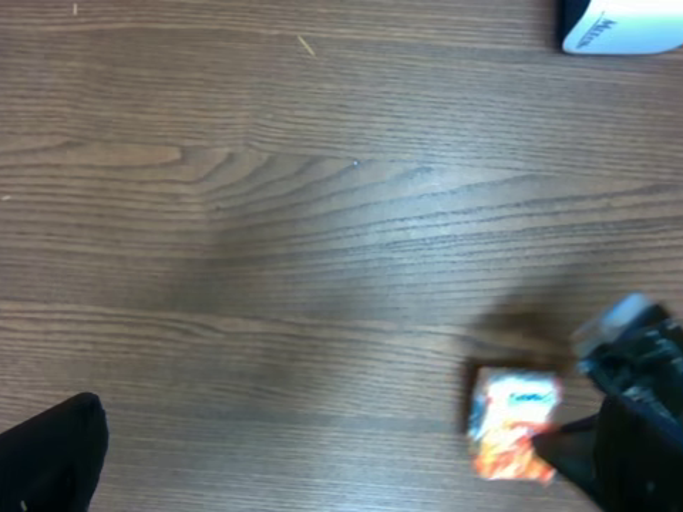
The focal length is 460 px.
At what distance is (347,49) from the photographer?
0.34 m

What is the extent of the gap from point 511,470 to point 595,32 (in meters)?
0.31

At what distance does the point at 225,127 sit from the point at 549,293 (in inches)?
10.86

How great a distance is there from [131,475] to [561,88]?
17.37 inches

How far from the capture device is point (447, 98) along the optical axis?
34.7 cm

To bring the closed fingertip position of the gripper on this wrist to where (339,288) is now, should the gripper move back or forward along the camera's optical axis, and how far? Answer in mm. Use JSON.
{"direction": "forward", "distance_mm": 254}

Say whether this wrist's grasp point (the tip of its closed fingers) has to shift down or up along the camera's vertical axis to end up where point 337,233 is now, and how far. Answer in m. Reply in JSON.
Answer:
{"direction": "up", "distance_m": 0.051}

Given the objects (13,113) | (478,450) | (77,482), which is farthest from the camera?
(13,113)

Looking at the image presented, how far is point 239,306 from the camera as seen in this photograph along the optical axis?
0.35 m

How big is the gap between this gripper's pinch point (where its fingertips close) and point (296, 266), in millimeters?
257

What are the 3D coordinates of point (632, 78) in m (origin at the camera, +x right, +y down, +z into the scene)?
(0.222, -0.135, 0.348)

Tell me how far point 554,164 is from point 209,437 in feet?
1.10

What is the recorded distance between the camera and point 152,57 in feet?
1.13

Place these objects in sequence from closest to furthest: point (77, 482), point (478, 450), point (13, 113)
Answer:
point (77, 482)
point (478, 450)
point (13, 113)

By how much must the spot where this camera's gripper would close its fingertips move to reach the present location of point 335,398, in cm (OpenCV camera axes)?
(-0.4, 7.5, 25.6)

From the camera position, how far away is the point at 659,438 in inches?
2.90

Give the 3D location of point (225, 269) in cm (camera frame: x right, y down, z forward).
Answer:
(-8.7, 1.0, 34.8)

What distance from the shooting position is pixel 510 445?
0.31 m

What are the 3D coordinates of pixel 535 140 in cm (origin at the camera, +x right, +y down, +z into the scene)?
(14.7, -8.8, 34.8)

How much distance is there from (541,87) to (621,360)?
21.6 cm

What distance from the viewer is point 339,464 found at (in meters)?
0.35

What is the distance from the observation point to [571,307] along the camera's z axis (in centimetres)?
35.2

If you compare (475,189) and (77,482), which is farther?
(475,189)

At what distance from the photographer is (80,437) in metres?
0.09

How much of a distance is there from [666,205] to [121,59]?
1.404 ft

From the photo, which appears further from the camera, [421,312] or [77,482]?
[421,312]

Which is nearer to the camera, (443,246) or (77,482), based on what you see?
(77,482)
